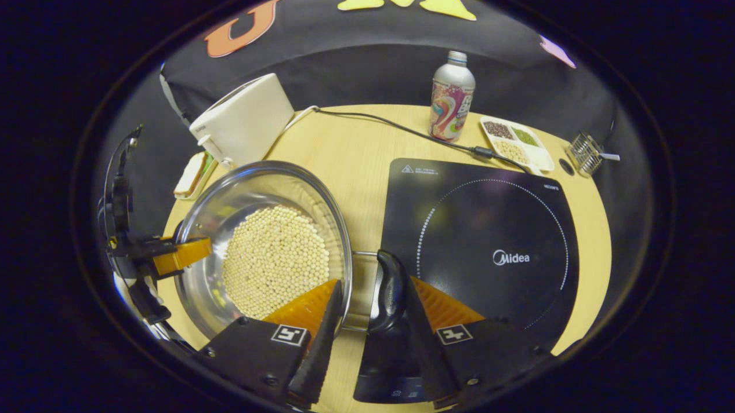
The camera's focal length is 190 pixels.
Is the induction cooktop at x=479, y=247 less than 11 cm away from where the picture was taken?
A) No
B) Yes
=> A
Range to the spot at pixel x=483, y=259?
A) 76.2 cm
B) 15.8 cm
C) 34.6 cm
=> B
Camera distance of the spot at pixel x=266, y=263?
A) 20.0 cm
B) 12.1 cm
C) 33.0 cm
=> A
